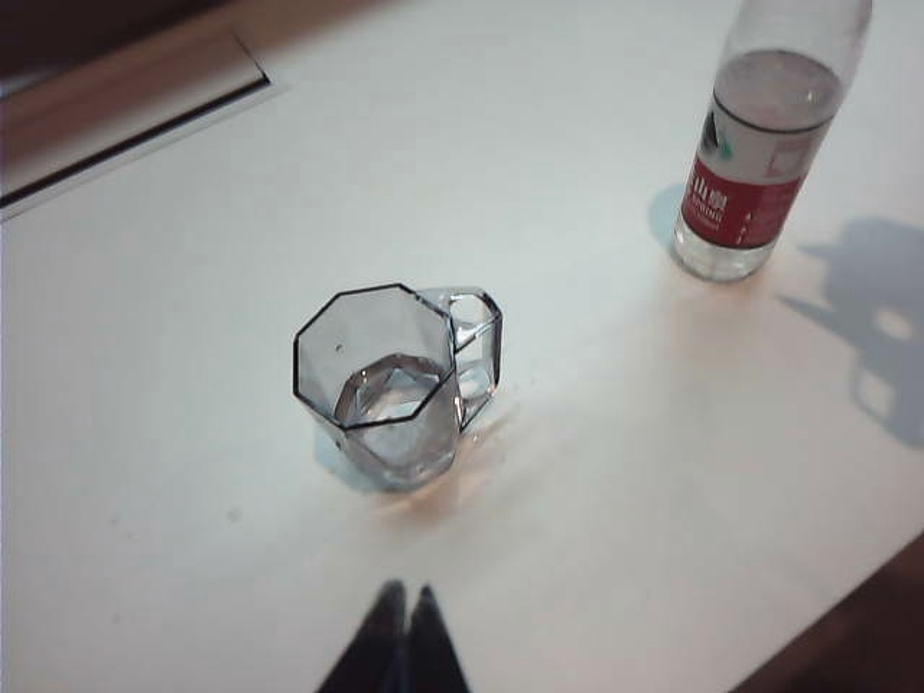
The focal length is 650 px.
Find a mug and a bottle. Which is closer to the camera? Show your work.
Mug: pixel (393, 381), depth ~ 39.6 cm
Bottle: pixel (758, 160), depth ~ 35.0 cm
Depths: 35.0 < 39.6
Closer to the camera: bottle
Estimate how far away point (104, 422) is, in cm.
42.0
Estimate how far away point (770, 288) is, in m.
0.434
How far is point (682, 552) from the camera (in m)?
0.353
